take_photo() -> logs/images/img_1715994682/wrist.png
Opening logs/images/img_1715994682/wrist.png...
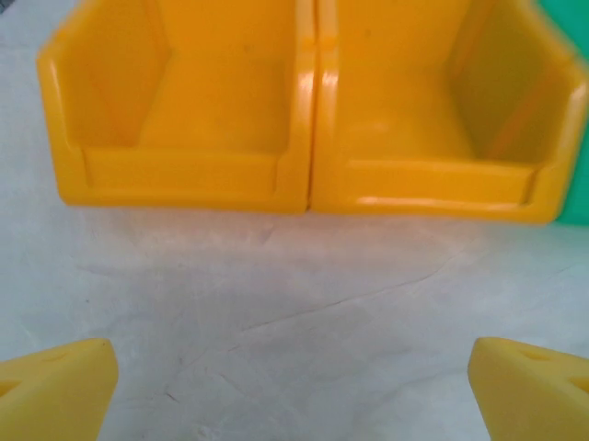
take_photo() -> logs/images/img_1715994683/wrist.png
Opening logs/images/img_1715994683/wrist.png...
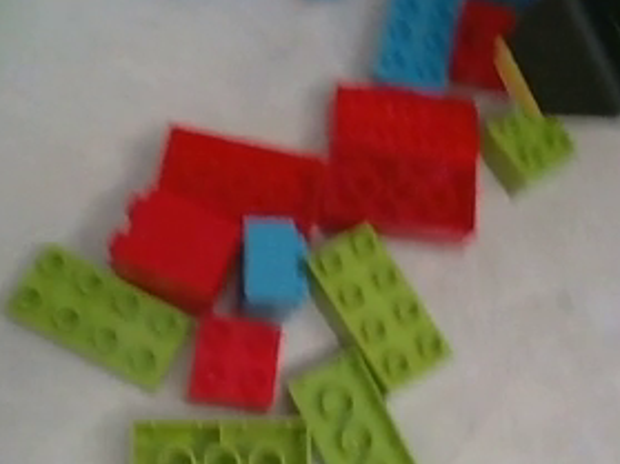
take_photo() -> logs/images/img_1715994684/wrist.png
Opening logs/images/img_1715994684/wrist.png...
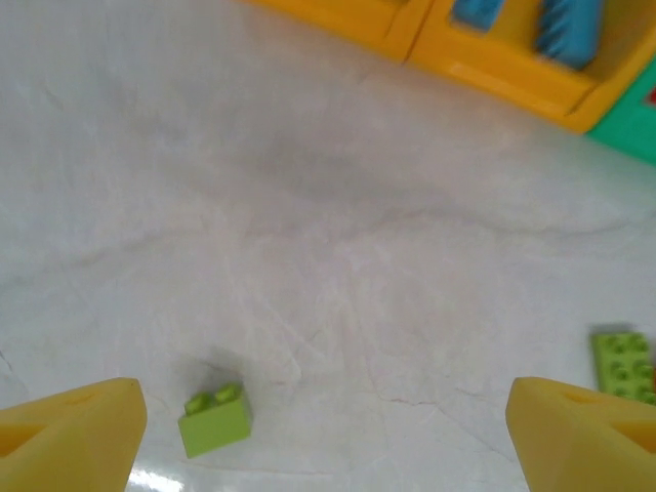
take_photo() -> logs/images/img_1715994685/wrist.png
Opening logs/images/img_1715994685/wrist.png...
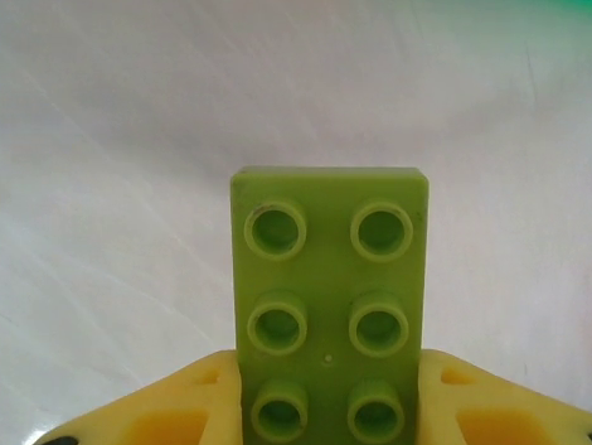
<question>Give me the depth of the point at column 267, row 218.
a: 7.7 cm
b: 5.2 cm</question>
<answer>a</answer>
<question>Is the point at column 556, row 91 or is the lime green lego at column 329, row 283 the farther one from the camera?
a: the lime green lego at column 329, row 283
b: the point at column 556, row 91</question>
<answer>b</answer>
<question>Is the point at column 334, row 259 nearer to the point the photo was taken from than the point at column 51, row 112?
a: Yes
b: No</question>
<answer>a</answer>
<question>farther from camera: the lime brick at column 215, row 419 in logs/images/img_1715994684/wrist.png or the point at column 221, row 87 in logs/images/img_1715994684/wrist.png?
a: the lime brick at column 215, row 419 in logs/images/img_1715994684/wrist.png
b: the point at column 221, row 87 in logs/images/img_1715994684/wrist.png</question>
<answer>b</answer>
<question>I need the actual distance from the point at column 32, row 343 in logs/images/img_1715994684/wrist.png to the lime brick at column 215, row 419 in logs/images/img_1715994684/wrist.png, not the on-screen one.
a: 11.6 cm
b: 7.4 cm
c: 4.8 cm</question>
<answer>a</answer>
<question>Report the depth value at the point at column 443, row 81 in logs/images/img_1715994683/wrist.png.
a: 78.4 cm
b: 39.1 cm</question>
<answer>b</answer>
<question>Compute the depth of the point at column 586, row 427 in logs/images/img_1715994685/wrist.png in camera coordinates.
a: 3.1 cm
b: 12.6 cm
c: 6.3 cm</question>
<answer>c</answer>
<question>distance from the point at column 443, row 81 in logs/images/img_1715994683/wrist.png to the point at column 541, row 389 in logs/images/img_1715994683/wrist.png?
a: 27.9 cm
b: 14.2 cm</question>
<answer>b</answer>
